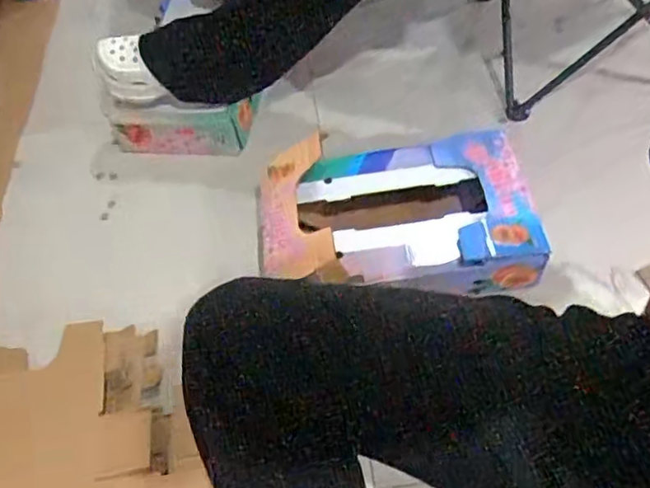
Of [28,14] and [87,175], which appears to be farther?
[28,14]

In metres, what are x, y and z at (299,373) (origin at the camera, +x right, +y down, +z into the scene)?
(-0.023, 0.118, 0.547)

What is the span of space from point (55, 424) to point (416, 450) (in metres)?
0.517

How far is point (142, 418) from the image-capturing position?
819 mm

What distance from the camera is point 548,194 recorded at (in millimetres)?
1128

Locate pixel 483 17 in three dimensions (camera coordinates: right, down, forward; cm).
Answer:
(33.5, -47.8, 126.7)

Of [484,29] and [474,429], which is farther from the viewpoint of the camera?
[484,29]

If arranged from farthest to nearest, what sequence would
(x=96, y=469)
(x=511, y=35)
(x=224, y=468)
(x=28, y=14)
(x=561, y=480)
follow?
(x=28, y=14)
(x=511, y=35)
(x=96, y=469)
(x=224, y=468)
(x=561, y=480)

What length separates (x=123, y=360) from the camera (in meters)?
0.854

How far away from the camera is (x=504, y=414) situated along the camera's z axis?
0.510 meters

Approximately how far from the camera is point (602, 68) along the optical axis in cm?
118.9

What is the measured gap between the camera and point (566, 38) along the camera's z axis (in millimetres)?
1245

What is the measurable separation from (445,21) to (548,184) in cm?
43.6

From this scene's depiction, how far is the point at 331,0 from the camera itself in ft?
3.604

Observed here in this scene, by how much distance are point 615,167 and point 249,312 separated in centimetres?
84.9

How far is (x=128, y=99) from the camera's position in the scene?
111.1 centimetres

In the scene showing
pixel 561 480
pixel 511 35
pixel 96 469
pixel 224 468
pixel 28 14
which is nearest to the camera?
pixel 561 480

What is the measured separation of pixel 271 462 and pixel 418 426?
0.442 ft

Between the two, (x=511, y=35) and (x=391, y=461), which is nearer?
(x=391, y=461)

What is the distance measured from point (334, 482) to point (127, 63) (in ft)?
2.794

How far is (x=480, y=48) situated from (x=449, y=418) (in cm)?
95.3

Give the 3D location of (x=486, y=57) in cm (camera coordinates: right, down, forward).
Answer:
(33.7, -39.0, 125.1)

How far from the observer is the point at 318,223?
0.995m
